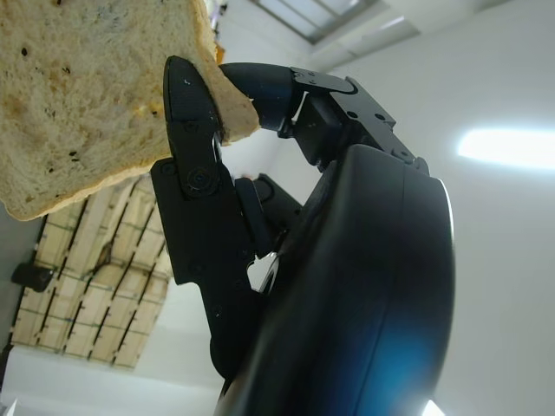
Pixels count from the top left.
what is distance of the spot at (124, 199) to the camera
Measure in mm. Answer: 2923 millimeters.
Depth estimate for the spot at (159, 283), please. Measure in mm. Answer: 3317 millimeters.
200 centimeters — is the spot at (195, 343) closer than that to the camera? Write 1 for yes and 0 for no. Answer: 0
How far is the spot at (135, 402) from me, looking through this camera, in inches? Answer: 129.9 inches.
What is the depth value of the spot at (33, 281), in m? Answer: 2.828 meters.
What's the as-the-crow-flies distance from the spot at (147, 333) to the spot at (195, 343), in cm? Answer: 64.3 centimeters.
